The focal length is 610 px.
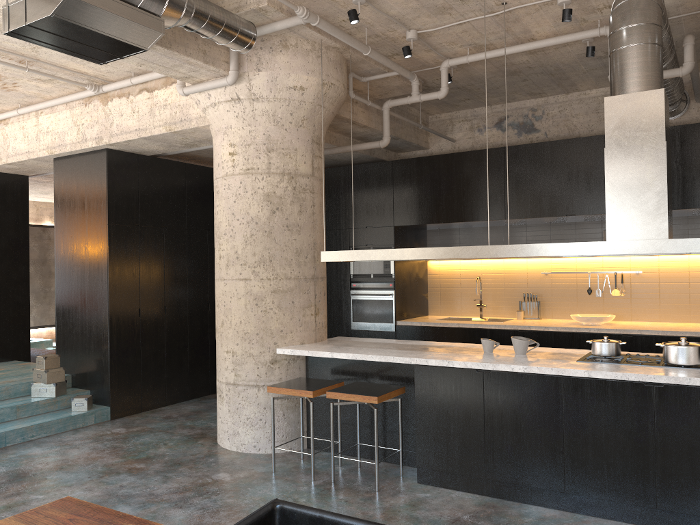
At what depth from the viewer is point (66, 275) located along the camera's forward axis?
7118 millimetres

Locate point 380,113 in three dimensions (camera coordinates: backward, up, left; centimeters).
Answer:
(-742, 183, -37)

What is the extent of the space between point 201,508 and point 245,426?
128cm

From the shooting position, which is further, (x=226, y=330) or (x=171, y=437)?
(x=171, y=437)

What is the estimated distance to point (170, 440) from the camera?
19.3 ft

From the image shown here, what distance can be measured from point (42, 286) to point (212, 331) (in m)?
9.00

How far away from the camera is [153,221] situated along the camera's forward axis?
7.26m

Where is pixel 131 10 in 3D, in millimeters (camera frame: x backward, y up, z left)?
(-3580, 1488, 1290)

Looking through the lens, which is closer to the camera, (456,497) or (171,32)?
(456,497)

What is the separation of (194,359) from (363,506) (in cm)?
418

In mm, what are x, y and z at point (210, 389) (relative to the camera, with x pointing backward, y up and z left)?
(-8004, -1683, 1837)

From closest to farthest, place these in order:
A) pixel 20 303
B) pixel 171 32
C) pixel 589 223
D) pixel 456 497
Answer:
pixel 456 497
pixel 171 32
pixel 589 223
pixel 20 303

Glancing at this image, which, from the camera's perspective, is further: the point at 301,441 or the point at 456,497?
the point at 301,441

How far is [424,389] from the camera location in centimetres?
455

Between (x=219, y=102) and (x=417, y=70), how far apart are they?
2.30 meters

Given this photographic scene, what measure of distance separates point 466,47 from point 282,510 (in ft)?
16.3

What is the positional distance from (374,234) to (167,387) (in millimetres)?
3224

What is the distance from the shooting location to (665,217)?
396cm

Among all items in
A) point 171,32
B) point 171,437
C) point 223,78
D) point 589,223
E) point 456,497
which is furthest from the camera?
point 589,223

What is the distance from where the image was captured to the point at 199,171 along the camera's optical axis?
791cm

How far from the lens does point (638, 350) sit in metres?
6.28

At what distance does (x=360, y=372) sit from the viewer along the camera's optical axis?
523cm

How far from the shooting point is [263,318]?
5.41 m
